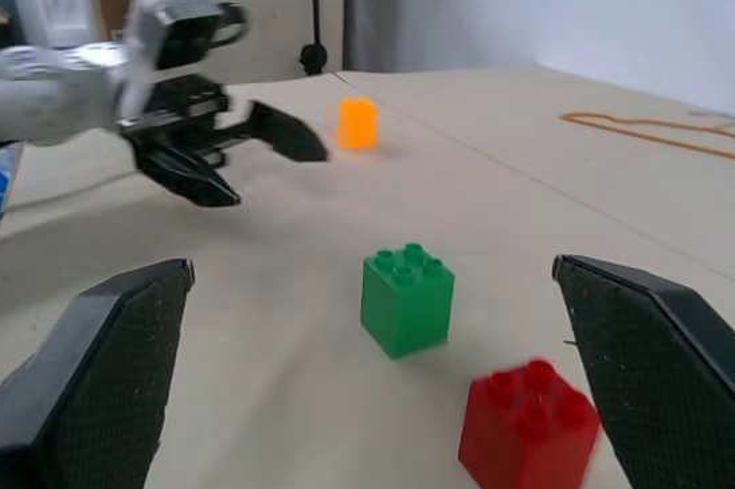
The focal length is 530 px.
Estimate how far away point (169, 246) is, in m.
0.335
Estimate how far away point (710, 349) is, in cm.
6.5
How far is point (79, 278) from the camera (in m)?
0.303
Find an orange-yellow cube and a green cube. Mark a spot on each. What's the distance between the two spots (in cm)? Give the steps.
Orange-yellow cube: at (356, 113), depth: about 49.1 cm
Green cube: at (407, 286), depth: about 23.4 cm
Difference across the image: about 13.5 cm
Depth difference = 49.1 - 23.4 = 25.7 cm
Total distance = sqrt(difference across the image^2 + depth difference^2) = sqrt(13.5^2 + 25.7^2) = 29.0 cm
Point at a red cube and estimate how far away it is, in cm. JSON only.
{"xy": [530, 427], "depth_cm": 16.0}
